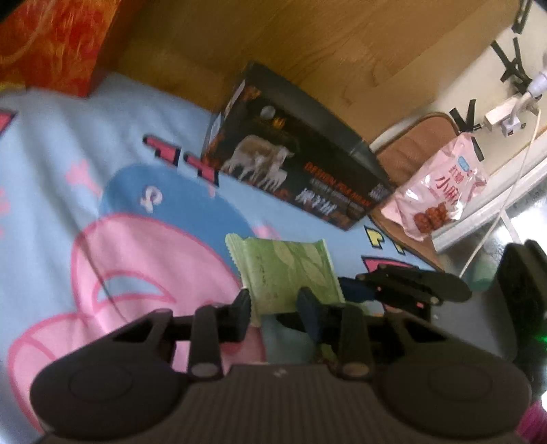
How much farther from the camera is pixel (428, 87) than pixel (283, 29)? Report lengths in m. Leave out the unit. 0.065
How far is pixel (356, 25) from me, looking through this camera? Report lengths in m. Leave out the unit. 0.226
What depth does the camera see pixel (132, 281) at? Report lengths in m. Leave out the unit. 0.124
